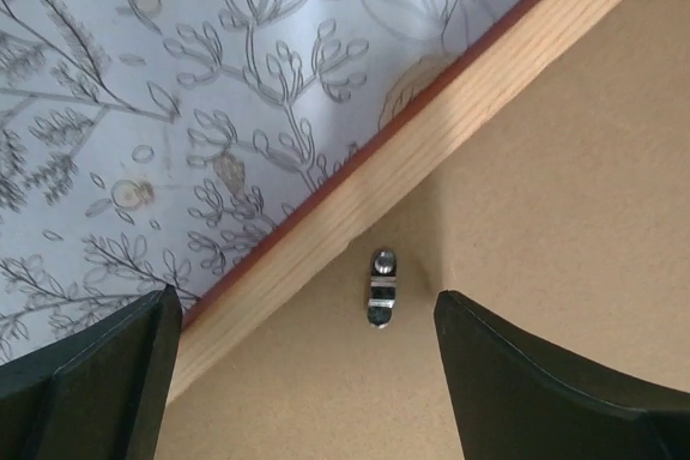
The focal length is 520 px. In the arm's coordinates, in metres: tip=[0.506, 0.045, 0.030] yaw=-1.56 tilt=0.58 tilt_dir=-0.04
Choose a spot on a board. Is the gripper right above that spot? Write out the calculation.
Board: at (619, 179)
Spot straight below the gripper: (307, 285)
Error right in the image ≈ 0.091 m
Error up in the image ≈ 0.033 m
Image right, in the arm's axes = (cos(yaw), sin(yaw)) = (cos(-1.56), sin(-1.56)) = (0.011, -1.000)
Image up, in the arm's axes = (-sin(yaw), cos(yaw)) = (1.000, 0.011)
Move = error right × image right + error up × image up = 0.091 × (0.011, -1.000) + 0.033 × (1.000, 0.011) = (0.034, -0.091) m
Target = tip + move = (0.506, 0.045) + (0.034, -0.091) = (0.540, -0.046) m
Length of the move = √(0.034² + (-0.091)²) = 0.097 m
Lined up (within 0.02 m)? 0.097 ≥ 0.02, so no
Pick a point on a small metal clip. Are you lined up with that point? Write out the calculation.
Small metal clip: at (381, 288)
Spot straight below the gripper: (307, 285)
Error right in the image ≈ 0.023 m
Error up in the image ≈ 0.000 m
Image right, in the arm's axes = (cos(yaw), sin(yaw)) = (cos(-1.56), sin(-1.56)) = (0.011, -1.000)
Image up, in the arm's axes = (-sin(yaw), cos(yaw)) = (1.000, 0.011)
Move = error right × image right + error up × image up = 0.023 × (0.011, -1.000) + 0.000 × (1.000, 0.011) = (0.000, -0.023) m
Target = tip + move = (0.506, 0.045) + (0.000, -0.023) = (0.506, 0.022) m
Length of the move = √(0.000² + (-0.023)²) = 0.023 m
Lined up (within 0.02 m)? 0.023 ≥ 0.02, so no
